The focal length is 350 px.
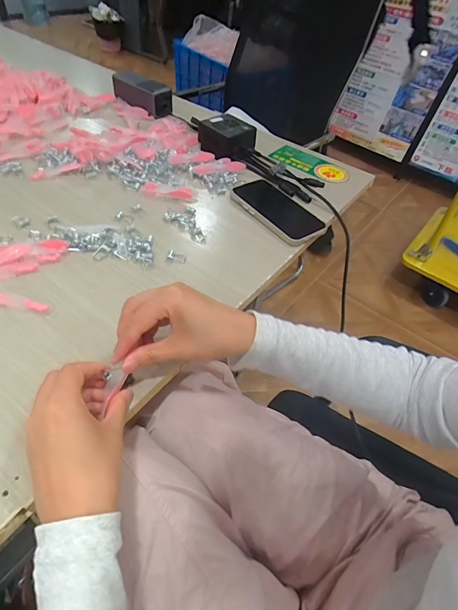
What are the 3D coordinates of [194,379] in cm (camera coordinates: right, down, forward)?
(-3.8, 8.2, 38.4)

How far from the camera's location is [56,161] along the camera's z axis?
1.795 feet

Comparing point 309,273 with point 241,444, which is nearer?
point 241,444

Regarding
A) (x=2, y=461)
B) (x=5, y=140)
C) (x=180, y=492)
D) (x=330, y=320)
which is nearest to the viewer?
(x=2, y=461)

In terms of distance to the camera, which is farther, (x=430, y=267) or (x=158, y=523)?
(x=430, y=267)

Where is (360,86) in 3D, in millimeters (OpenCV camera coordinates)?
(789, -1307, 2097)

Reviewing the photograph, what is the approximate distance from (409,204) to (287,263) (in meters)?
1.769

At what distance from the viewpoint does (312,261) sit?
1546 mm

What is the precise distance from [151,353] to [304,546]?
0.923ft

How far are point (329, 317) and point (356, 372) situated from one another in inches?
40.89

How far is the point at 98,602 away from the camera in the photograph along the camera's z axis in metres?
0.195

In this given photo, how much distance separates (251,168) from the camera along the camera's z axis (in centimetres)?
59.1

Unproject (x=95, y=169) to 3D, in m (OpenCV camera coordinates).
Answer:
(-0.208, -0.212, 0.545)

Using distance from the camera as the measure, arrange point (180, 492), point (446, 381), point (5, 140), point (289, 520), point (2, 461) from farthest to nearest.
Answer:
point (5, 140)
point (289, 520)
point (180, 492)
point (446, 381)
point (2, 461)

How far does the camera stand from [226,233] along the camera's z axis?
468mm

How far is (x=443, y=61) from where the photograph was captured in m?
1.807

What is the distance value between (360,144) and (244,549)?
230.7 centimetres

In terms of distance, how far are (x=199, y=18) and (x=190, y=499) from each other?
2393 millimetres

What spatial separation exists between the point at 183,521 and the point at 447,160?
2.251 m

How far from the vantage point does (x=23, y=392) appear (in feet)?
0.998

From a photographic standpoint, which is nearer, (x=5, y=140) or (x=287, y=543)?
(x=287, y=543)

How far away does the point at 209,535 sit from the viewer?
327mm

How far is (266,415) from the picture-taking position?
0.408 m
